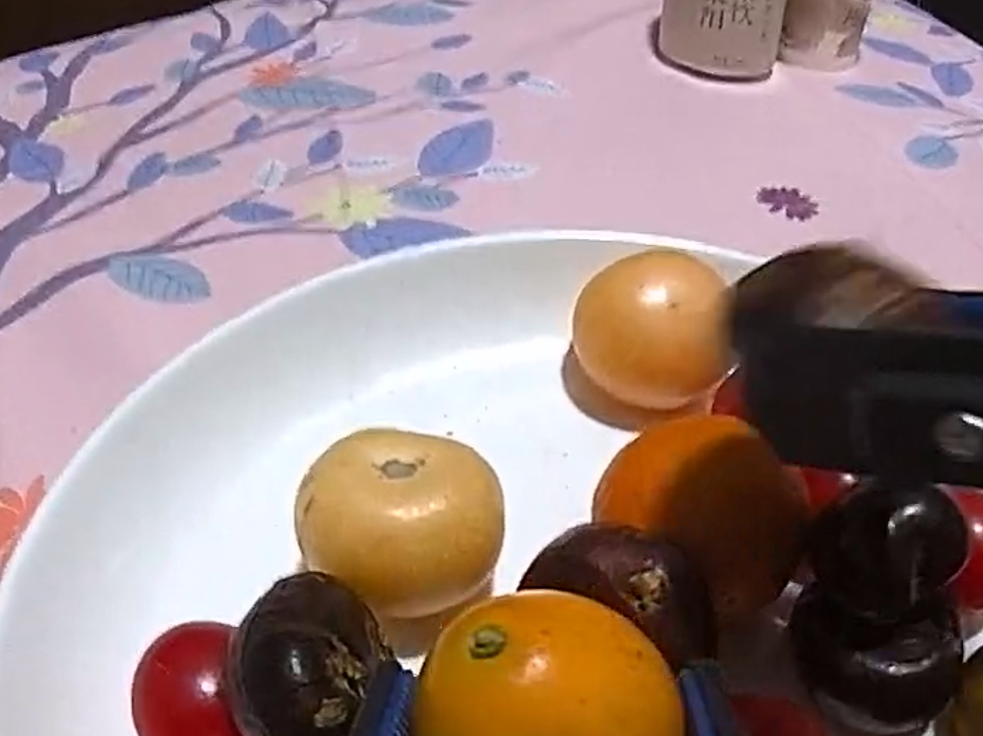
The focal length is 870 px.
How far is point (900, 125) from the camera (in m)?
0.401
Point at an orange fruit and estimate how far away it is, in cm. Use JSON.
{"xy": [543, 706], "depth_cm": 10.1}
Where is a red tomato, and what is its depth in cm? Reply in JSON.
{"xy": [182, 714], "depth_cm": 14.2}
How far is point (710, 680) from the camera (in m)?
0.113
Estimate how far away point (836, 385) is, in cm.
10.7
